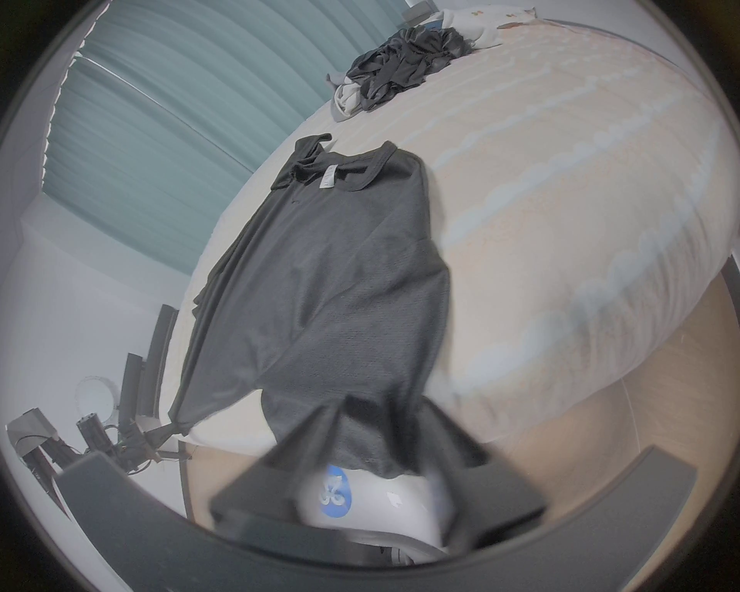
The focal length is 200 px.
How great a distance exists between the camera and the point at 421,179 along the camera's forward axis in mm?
142

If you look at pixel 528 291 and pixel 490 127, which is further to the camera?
pixel 490 127

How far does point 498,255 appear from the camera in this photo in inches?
3.71

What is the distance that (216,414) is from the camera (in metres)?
0.205

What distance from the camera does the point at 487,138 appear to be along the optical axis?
126mm

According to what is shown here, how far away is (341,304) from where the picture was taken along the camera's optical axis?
5.04 inches

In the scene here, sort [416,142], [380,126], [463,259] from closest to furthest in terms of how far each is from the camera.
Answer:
[463,259]
[416,142]
[380,126]

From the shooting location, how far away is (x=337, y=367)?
0.385 feet

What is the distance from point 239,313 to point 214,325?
0.120m

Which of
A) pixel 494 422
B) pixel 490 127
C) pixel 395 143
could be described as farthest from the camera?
pixel 395 143

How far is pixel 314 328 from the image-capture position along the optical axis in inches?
5.23

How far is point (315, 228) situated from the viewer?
8.22 inches

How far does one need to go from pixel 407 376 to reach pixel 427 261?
0.065 m

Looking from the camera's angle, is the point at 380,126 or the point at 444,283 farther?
the point at 380,126

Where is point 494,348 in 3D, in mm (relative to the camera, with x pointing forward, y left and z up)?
(83, -58, -24)

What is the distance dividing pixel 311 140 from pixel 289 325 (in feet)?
1.088

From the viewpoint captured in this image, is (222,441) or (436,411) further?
(222,441)

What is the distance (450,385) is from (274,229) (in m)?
0.314

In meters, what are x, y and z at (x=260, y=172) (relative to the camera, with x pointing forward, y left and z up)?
(0.845, 0.559, 0.635)

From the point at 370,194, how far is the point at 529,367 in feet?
0.608

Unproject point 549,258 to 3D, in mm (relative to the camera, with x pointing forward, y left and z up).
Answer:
(78, -90, 19)

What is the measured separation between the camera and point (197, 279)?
0.717 meters

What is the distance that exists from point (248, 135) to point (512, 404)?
1.870 metres
